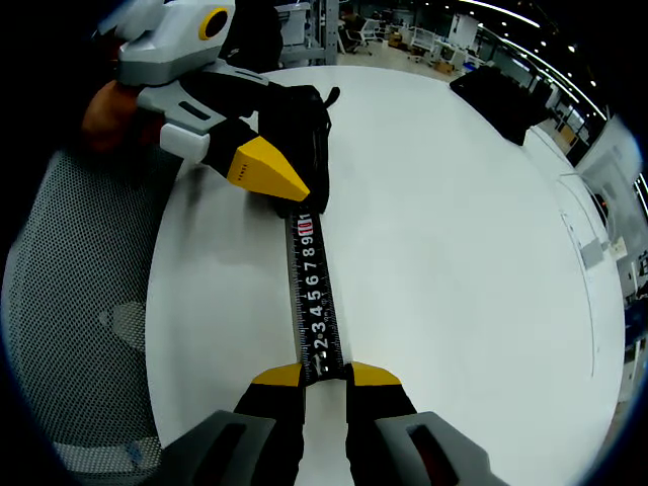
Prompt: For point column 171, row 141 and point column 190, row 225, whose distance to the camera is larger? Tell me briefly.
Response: Point column 190, row 225 is farther.

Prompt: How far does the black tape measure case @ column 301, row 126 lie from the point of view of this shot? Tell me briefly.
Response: About 12.2 centimeters from the camera.

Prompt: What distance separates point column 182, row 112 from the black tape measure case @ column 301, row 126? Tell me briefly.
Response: About 8.0 centimeters.

